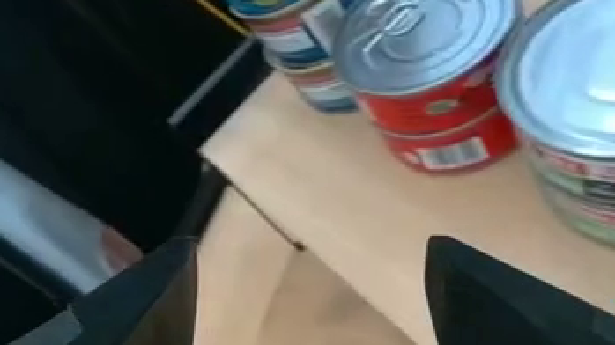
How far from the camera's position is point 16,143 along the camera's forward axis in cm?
124.1

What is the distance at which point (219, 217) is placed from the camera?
1.968 feet

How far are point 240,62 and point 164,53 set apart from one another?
1702 mm

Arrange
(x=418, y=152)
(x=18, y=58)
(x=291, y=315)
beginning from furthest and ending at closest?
1. (x=18, y=58)
2. (x=291, y=315)
3. (x=418, y=152)

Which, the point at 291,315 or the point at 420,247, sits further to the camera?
the point at 291,315

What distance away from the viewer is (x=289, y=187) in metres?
0.345

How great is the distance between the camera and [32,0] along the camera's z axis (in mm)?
1527

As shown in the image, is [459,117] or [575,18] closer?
[575,18]

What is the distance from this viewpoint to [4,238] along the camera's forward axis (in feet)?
4.244

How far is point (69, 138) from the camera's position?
142.2 centimetres

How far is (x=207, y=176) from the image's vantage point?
0.623 meters

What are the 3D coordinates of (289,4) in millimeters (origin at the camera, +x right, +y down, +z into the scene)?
(-10, -86, 292)

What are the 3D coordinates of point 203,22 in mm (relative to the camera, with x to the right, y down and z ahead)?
(-359, -514, 1922)

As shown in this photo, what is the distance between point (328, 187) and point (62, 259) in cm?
126.3

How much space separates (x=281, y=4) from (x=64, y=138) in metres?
1.263

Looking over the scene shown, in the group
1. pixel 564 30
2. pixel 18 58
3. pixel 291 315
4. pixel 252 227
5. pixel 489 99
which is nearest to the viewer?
pixel 564 30

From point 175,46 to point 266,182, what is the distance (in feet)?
5.756

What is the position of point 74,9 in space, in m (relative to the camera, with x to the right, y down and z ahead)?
(-0.730, -0.511, 1.721)

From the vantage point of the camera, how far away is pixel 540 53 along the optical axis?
8.63 inches

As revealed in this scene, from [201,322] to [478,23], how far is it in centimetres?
38.2

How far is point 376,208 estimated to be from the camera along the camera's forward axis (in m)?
0.303

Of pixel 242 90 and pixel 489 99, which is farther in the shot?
pixel 242 90

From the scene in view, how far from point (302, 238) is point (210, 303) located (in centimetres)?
25.0
